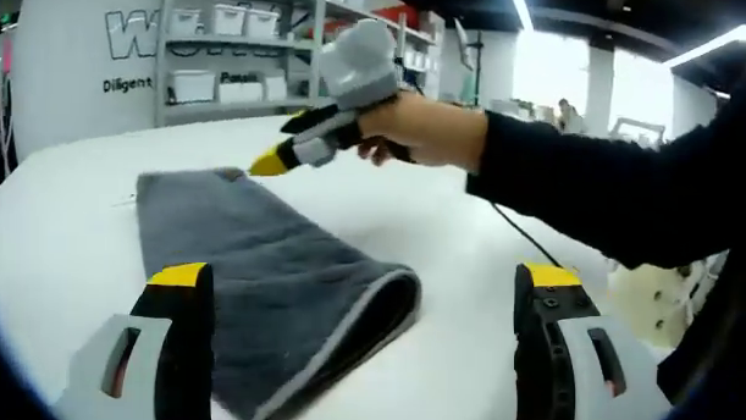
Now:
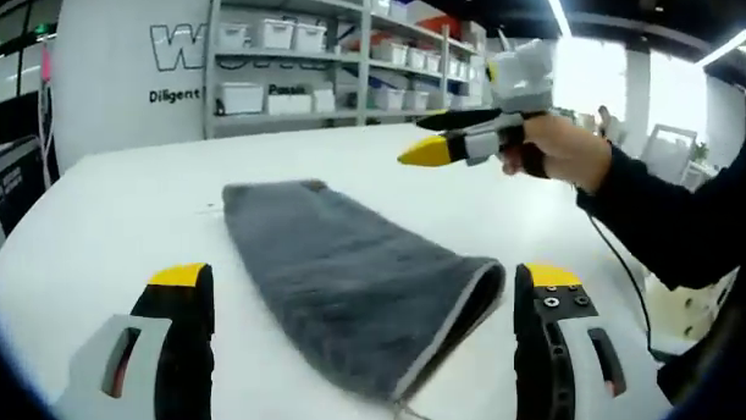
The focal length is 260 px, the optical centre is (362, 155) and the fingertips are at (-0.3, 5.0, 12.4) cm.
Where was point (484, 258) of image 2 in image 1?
[391, 264]
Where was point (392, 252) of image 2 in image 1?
[286, 250]
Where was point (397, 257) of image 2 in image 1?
[289, 256]
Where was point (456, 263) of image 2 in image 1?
[354, 268]
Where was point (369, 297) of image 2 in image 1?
[247, 301]
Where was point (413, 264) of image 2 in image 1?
[306, 266]
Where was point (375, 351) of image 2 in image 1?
[237, 366]
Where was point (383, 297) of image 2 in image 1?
[263, 302]
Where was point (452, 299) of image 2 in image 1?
[339, 313]
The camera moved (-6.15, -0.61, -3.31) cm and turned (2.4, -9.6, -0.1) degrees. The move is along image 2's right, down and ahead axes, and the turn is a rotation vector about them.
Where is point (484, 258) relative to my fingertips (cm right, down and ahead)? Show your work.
In image 1: (391, 264)
Lens distortion: too large to triangulate
Estimated depth ≈ 20.4 cm
Right of the camera ≈ 11.0 cm
Down from the camera ≈ 9.3 cm
From the fingertips = (right, down, depth) - fingertips = (11.0, 9.3, 20.4) - (-0.3, 5.0, 12.4) = (11.3, 4.3, 8.0) cm
If I closed now, would that point be between the fingertips? no
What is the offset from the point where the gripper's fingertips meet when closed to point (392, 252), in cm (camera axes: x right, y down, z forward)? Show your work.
In image 1: (286, 250)
Lens distortion: too large to triangulate
Estimated depth ≈ 26.6 cm
Right of the camera ≈ 3.2 cm
Down from the camera ≈ 10.5 cm
From the fingertips = (right, down, depth) - fingertips = (3.2, 10.5, 26.6) - (-0.3, 5.0, 12.4) = (3.5, 5.5, 14.2) cm
If I closed now, would that point be between the fingertips? no
